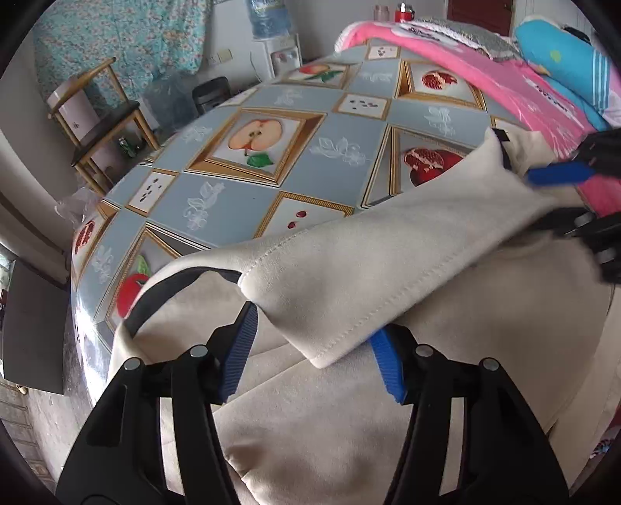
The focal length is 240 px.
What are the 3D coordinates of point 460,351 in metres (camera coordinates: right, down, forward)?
(0.090, 0.063, 0.115)

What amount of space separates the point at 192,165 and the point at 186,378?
256 mm

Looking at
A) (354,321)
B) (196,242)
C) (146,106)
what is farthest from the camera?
(146,106)

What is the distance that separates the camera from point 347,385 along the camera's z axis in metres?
0.113

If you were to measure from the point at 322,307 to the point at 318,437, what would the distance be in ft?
0.255

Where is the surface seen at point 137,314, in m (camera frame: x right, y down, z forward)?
(-0.136, 0.052, 0.144)

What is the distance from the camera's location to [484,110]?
221 millimetres

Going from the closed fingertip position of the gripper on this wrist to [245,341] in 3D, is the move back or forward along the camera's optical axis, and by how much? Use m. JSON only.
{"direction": "back", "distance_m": 0.036}

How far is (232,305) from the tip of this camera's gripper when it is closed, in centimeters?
5.8

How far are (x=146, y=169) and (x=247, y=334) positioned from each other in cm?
30.7

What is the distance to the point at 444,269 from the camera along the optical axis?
0.328 feet

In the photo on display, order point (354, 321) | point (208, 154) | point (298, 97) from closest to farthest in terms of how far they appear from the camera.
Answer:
point (354, 321)
point (208, 154)
point (298, 97)

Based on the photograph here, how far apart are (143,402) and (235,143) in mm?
271

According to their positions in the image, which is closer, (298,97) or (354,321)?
(354,321)

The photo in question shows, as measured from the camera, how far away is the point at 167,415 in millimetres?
103

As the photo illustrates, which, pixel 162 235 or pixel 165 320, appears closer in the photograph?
pixel 165 320

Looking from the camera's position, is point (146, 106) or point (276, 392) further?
point (146, 106)

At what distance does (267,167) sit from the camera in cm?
22.6

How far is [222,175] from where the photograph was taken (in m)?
0.230

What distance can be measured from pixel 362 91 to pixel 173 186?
28.7cm

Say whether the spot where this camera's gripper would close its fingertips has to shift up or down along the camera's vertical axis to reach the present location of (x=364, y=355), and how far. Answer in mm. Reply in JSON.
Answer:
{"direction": "down", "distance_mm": 24}

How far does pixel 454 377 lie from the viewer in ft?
0.207

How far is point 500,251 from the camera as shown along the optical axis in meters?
0.135

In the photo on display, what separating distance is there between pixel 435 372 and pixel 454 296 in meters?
0.083

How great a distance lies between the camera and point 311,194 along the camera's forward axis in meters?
0.202

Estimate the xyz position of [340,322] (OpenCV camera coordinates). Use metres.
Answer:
(0.013, 0.035, 0.107)

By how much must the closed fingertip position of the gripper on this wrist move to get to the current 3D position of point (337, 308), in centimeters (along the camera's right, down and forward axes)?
(1.2, -0.6, -2.1)
